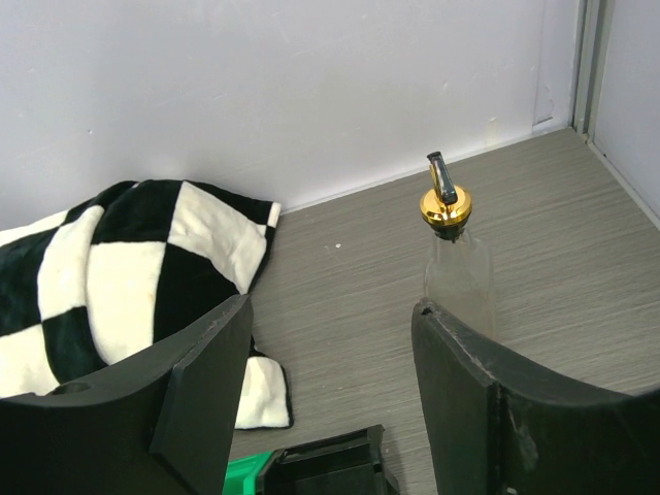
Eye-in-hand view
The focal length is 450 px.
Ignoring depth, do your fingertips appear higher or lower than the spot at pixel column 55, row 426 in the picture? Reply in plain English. In the picture, the fingertips appear higher than the spot at pixel column 55, row 426.
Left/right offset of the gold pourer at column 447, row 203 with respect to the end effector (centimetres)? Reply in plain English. Measured sideways from the fingers, the position of the gold pourer at column 447, row 203 is 7.6 centimetres right.
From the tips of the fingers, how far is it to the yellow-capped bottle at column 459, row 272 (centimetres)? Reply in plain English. The distance from the fingertips to the yellow-capped bottle at column 459, row 272 is 21.2 centimetres.
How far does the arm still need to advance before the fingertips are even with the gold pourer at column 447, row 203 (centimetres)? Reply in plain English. The fingertips would come level with the gold pourer at column 447, row 203 after a forward move of 13.0 centimetres.
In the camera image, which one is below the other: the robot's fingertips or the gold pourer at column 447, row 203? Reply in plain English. The robot's fingertips appear below the gold pourer at column 447, row 203 in the camera image.
